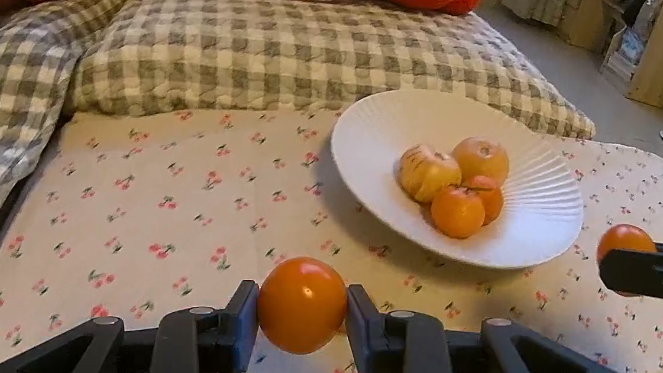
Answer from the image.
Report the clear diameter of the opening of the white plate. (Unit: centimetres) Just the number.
19.6
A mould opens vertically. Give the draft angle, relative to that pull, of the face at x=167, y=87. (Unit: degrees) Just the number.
16
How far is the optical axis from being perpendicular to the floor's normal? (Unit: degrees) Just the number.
42
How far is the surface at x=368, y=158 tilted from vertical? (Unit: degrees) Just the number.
64
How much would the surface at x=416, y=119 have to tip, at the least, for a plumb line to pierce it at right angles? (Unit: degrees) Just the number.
27
